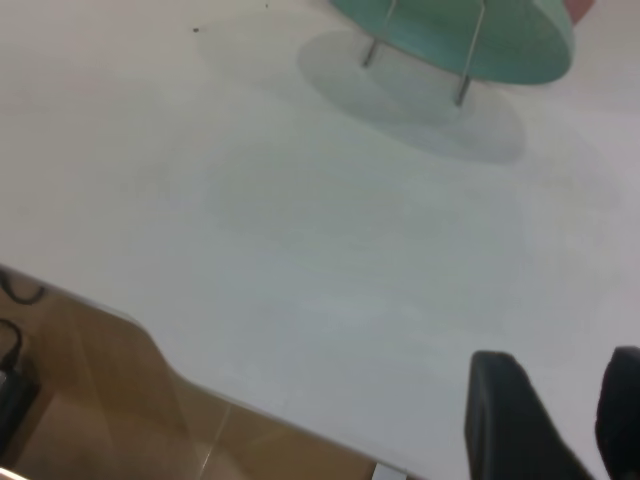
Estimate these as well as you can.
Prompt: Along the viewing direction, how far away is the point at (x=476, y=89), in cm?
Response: 51.3 cm

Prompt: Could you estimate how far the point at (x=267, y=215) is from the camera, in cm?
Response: 45.3 cm

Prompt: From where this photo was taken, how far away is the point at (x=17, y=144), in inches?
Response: 18.1 in

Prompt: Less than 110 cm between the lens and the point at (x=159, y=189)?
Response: yes

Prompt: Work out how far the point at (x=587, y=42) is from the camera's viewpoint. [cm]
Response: 54.3 cm

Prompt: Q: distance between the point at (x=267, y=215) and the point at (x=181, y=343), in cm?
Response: 11.2 cm

